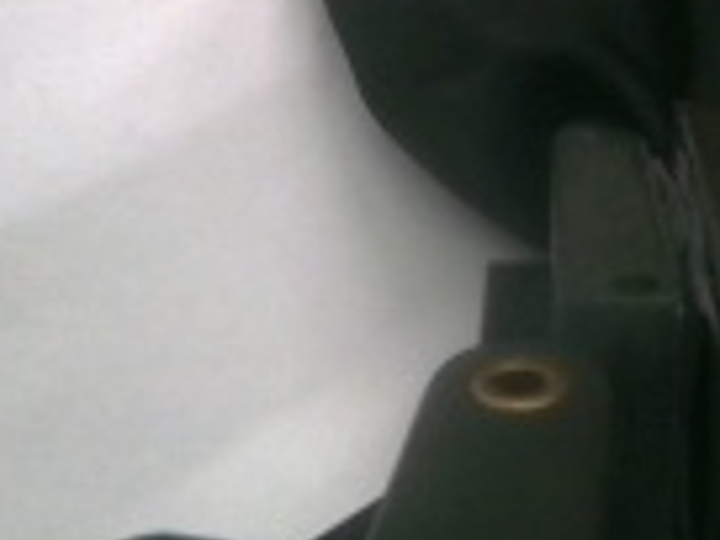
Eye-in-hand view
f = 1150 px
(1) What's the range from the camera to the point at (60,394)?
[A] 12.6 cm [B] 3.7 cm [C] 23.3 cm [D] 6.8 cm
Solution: A
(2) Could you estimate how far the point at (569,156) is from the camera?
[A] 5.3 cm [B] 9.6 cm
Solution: B
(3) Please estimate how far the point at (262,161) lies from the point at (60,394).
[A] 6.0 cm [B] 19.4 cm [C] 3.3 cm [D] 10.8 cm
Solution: C
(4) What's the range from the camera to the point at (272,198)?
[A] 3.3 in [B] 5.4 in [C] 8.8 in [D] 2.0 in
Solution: B
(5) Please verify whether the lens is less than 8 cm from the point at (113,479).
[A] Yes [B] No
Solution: B
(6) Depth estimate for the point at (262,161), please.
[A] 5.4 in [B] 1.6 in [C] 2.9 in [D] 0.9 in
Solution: A
